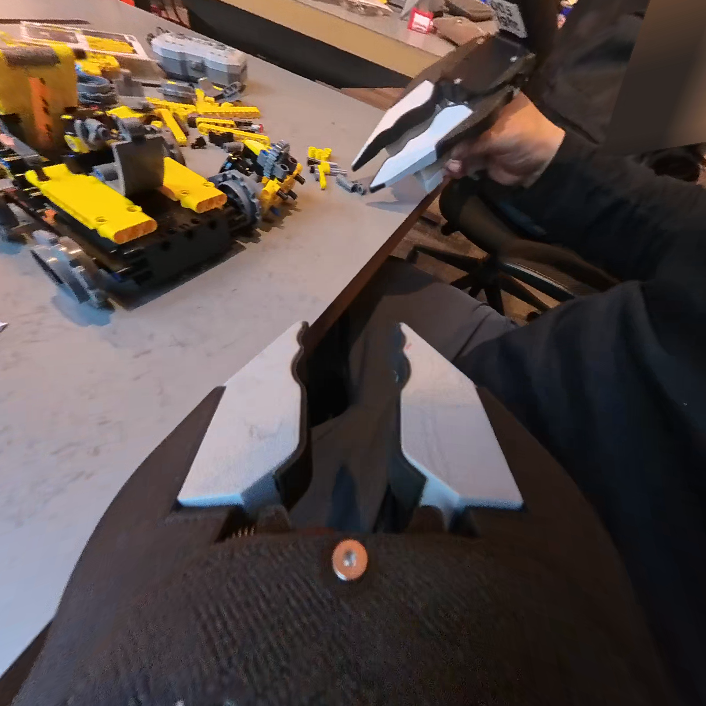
Operator: How far into the scene is point (584, 32), counting from the camera? Report lengths in centimetres. Digits only.
Robot: 81.6
Operator: Could you estimate how far point (363, 523) is from the camera? Report lengths in centimetres. Digits only.
Robot: 19.2
Operator: How far from the camera would you say point (464, 626) is? Report lengths in centimetres. Digits only.
Robot: 4.3
